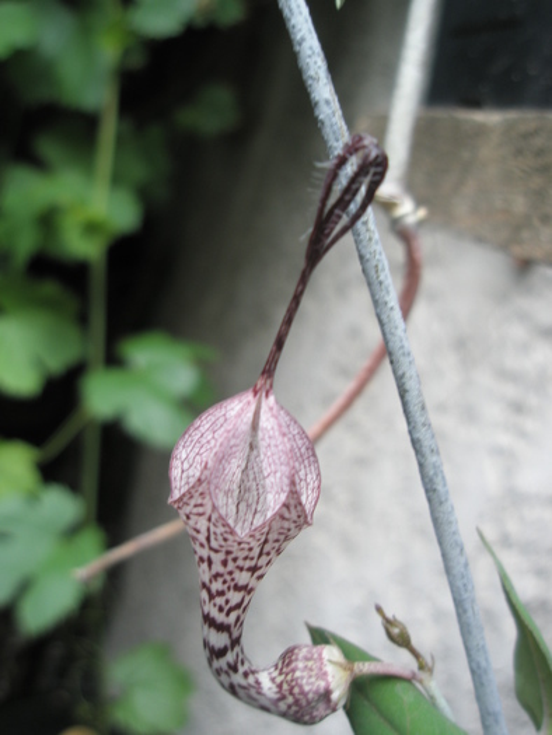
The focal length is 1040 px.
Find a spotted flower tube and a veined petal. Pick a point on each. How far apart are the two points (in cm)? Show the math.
Spotted flower tube: at (266, 493), depth: about 9.4 cm
Veined petal: at (252, 466), depth: about 9.4 cm
Gap in the image plane: about 0.3 cm
Depth gap = 9.4 - 9.4 = 0.0 cm
Distance = sqrt(gap in the image plane^2 + depth gap^2) = sqrt(0.3^2 + 0.0^2) = 0.3 cm
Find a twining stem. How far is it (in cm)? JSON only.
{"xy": [98, 287], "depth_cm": 24.0}
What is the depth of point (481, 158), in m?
0.167
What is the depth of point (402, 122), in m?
0.139
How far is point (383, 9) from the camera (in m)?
0.201
